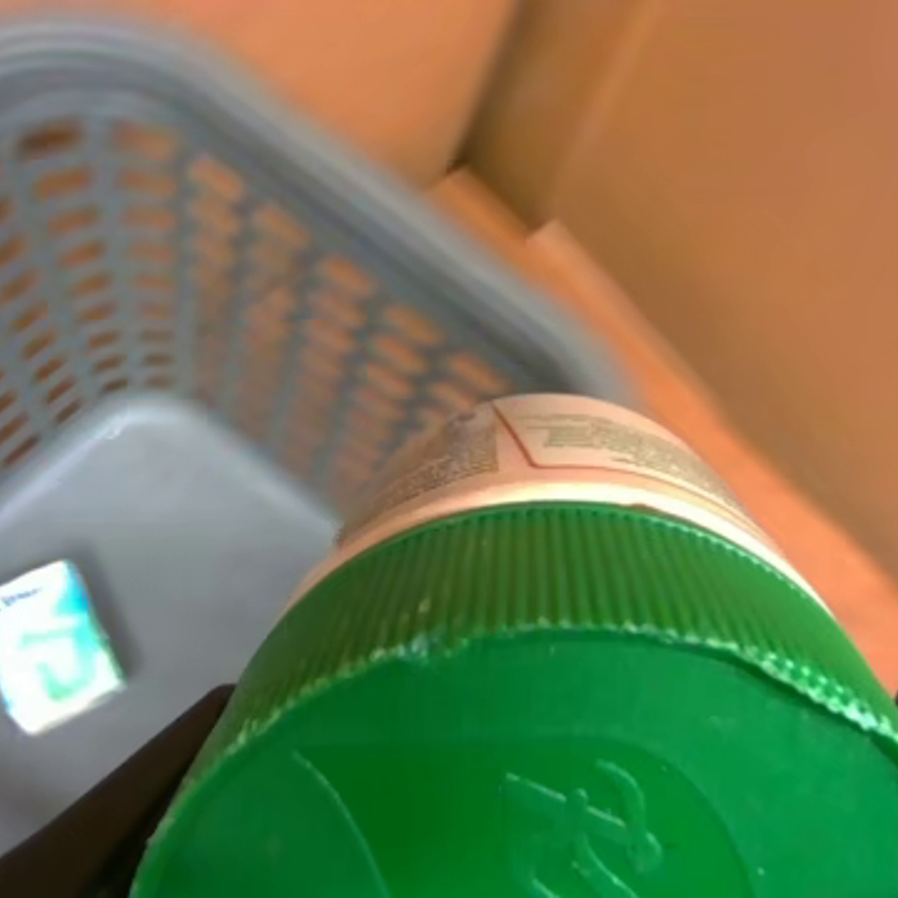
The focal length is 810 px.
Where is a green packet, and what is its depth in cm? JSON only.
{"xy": [36, 624], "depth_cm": 41.3}
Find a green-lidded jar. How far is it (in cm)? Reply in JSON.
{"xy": [562, 709], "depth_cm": 6.0}
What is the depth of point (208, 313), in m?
0.421
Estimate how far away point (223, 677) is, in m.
0.457
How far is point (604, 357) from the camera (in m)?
0.313
